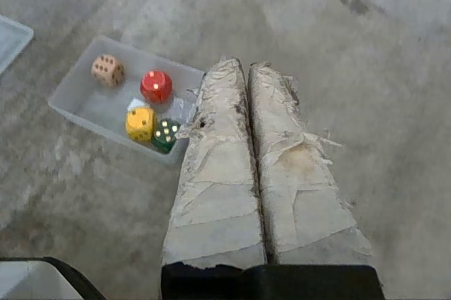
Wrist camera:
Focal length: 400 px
In the real world, how wide is the red die? [inches]
2.4
How far into the scene is the red die, counting from the camera? [inches]
30.7
Report the depth value at the dice at 107,72. [inches]
31.8
